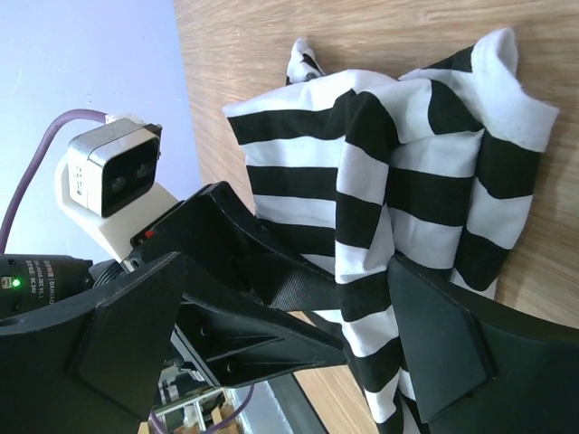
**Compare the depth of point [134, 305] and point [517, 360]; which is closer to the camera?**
Point [517, 360]

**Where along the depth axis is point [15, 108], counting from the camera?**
609 mm

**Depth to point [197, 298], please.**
181 mm

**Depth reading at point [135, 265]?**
178 mm

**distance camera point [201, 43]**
479 mm

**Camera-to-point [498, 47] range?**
104 mm

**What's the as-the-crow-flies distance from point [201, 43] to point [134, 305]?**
466 mm

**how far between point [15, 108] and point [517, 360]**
783 mm

